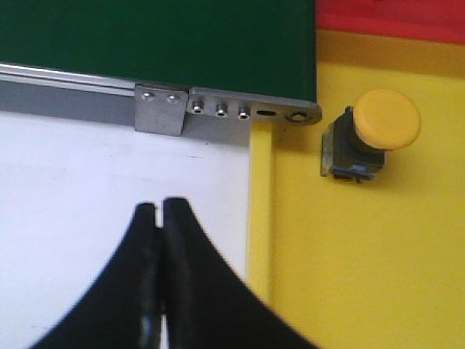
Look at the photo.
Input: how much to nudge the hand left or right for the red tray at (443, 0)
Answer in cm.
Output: Just about 23.0 cm to the right.
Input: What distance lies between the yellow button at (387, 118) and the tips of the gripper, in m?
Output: About 0.223 m.
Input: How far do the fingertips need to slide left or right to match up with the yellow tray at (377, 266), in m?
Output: Roughly 0.137 m to the right.
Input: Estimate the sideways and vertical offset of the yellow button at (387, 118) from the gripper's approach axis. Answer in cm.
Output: Go 12.7 cm to the right and 4.3 cm down.
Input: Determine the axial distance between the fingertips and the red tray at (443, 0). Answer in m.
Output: About 0.334 m, forward only.
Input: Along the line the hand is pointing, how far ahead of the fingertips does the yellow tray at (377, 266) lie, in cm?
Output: Close to 17.7 cm.
